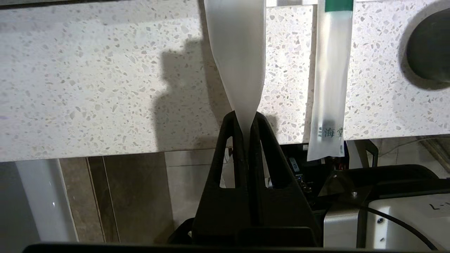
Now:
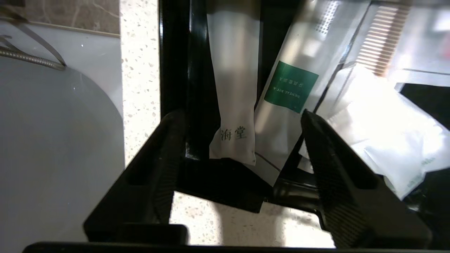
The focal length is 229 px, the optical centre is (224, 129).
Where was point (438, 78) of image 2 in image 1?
out of view
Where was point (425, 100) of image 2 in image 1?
out of view
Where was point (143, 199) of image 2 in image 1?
on the gripper
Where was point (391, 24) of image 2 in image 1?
out of view
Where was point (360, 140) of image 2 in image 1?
out of view
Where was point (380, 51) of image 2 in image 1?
out of view
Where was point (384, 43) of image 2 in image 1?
out of view
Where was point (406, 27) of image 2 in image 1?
out of view
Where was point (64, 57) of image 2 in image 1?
out of view
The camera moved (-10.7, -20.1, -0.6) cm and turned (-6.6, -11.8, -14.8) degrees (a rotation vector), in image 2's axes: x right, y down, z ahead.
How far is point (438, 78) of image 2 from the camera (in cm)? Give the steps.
Same point in image 1: out of view, so can't triangulate
Depth ≈ 13.3 cm
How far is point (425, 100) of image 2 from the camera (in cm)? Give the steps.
Same point in image 1: out of view, so can't triangulate
Depth ≈ 14.3 cm
